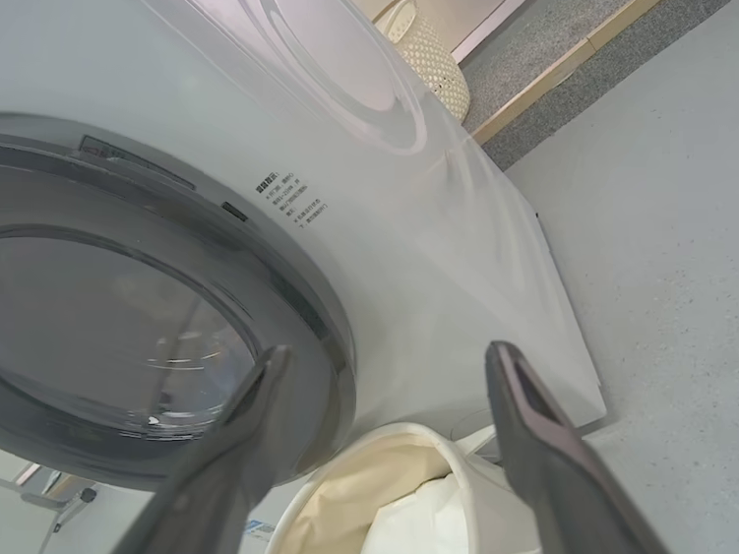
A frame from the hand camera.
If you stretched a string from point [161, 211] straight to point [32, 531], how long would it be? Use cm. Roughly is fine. It's about 227 centimetres.
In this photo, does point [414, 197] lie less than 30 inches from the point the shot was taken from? yes
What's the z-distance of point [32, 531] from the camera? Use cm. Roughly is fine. Approximately 193 centimetres.
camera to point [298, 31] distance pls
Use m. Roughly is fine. Looks like 0.45 metres.
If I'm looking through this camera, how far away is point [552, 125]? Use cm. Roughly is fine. The camera is 97 centimetres from point [552, 125].
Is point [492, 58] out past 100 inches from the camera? no
